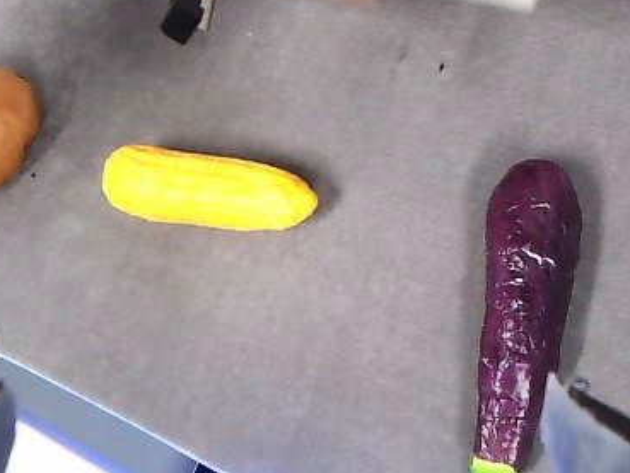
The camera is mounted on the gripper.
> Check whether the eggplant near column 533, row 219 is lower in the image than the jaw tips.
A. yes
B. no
B. no
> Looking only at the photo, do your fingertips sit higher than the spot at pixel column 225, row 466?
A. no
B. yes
B. yes
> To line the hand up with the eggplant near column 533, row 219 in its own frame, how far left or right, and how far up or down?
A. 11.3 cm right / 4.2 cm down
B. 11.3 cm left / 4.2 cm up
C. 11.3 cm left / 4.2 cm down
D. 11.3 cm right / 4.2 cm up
A. 11.3 cm right / 4.2 cm down
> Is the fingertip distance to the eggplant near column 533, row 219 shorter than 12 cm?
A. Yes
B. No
B. No
